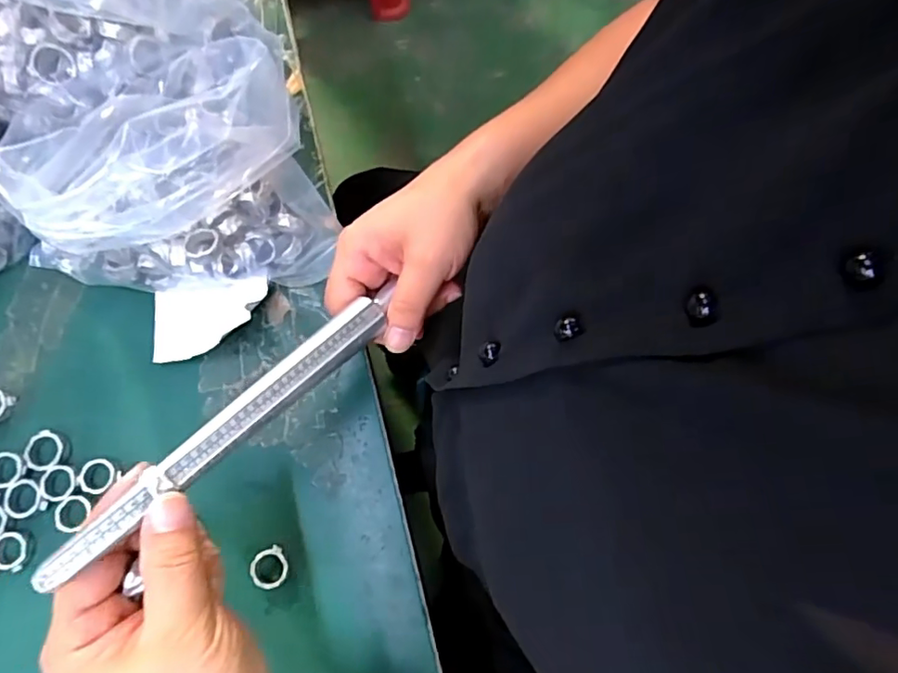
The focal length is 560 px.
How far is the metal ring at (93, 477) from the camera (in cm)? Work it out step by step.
Edge pixels: (111, 461), (82, 491)
Physical size ≈ 2.4 cm
Size in pixels = sqrt((111 - 82)^2 + (491 - 461)^2) = 42 px
Distance from the camera = focal length * physical size / size in pixels = 560 * 2.4 / 42 = 32.0 cm
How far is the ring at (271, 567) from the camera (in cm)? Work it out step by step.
Edge pixels: (272, 544), (271, 590)
Physical size ≈ 2.6 cm
Size in pixels = sqrt((272 - 271)^2 + (590 - 544)^2) = 46 px
Distance from the camera = focal length * physical size / size in pixels = 560 * 2.6 / 46 = 31.7 cm
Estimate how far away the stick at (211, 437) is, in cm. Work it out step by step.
Edge pixels: (31, 588), (390, 299)
Physical size ≈ 21.0 cm
Size in pixels = sqrt((390 - 31)^2 + (588 - 299)^2) = 461 px
Distance from the camera = focal length * physical size / size in pixels = 560 * 21.0 / 461 = 25.5 cm
